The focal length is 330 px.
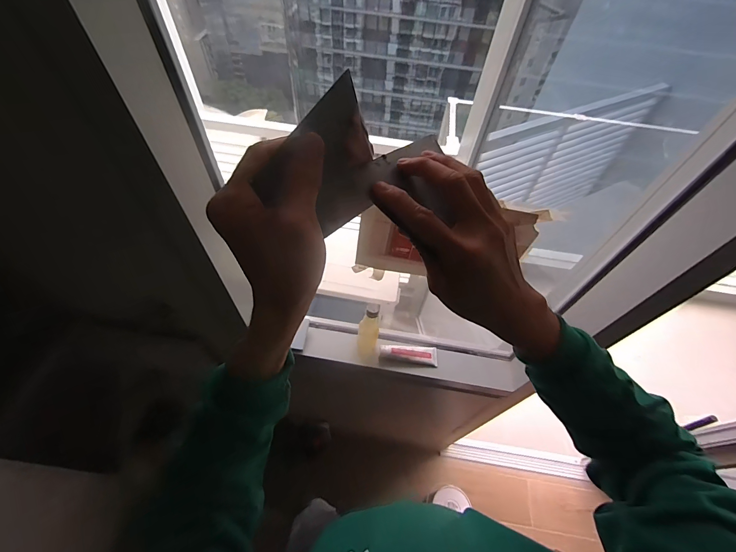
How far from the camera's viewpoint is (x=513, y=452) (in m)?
1.78

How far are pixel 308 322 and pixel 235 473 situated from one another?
0.67m

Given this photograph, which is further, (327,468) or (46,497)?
(327,468)

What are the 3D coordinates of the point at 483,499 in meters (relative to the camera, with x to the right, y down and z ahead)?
(0.602, 1.168, 1.726)

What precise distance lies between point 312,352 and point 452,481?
1341 millimetres

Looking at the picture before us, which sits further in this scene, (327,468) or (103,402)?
(327,468)

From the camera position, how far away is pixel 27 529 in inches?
36.04

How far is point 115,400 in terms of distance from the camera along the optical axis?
1293 millimetres

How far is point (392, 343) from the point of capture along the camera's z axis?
943 mm

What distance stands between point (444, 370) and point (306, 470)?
40.98 inches

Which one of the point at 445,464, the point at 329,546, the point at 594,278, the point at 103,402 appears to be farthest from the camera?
the point at 445,464

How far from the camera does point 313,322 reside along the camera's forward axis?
96.4 cm

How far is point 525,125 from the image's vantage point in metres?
1.91

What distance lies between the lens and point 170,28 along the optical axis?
1996 millimetres

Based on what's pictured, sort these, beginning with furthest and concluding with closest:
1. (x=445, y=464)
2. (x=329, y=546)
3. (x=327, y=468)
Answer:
(x=445, y=464), (x=327, y=468), (x=329, y=546)

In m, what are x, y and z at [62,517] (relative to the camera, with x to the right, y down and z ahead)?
(-0.943, 0.748, 1.022)

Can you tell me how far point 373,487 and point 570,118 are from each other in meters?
2.15

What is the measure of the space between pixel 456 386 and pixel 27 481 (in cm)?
123.4

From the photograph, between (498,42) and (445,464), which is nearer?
(498,42)

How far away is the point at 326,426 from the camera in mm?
1653

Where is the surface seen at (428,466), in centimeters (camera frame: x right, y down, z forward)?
(31.6, 98.6, 171.3)

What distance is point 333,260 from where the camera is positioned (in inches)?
42.02

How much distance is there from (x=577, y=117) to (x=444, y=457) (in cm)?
194.0
